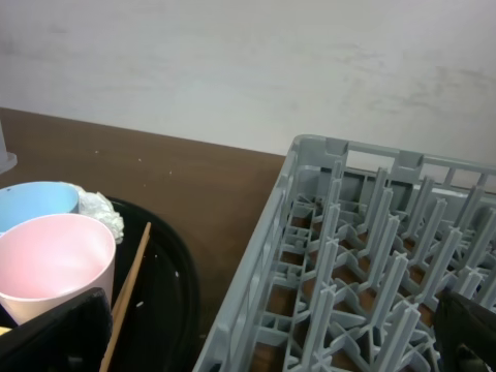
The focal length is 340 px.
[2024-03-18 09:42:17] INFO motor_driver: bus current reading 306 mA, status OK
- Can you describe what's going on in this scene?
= A grey plastic rack with rows of upright prongs takes up the right side. On the left, a dark round tray holds a pink cup, a light blue cup or bowl, a thin wooden stick and something white and crumpled. Dark gripper tips show at the lower corners, and there's a pale wall at the back.
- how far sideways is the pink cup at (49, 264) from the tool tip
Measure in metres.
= 0.170 left
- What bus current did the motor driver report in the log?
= The motor driver reported a bus current of 306 mA.
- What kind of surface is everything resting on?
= A dark brown tabletop
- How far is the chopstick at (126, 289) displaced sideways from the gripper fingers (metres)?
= 0.127 left
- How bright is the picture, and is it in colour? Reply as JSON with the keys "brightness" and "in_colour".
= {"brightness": "moderate", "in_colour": true}
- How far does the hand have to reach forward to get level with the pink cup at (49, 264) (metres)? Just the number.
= 0.136
